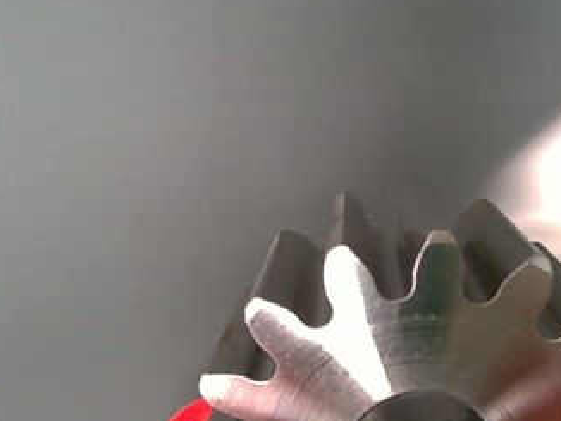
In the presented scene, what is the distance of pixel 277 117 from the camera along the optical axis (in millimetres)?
162

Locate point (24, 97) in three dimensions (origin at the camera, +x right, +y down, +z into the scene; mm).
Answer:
(-60, -27, 166)

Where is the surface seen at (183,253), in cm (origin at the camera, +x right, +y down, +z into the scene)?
(-2.5, 1.1, 17.5)

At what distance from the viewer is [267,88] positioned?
16.0 centimetres

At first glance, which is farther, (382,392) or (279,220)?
(279,220)

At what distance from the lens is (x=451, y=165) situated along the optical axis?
160mm

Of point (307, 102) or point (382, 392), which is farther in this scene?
point (307, 102)

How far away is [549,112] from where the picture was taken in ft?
0.504

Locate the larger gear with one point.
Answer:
(424, 418)

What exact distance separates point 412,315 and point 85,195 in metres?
0.125

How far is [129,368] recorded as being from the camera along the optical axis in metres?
0.187

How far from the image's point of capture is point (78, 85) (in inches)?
6.45

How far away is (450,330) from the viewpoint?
6.4 centimetres

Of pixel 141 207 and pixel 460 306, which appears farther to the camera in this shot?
pixel 141 207

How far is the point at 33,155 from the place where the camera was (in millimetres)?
170

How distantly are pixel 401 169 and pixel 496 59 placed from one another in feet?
0.108

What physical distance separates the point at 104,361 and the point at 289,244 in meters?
0.123

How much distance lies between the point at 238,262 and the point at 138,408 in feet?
0.179
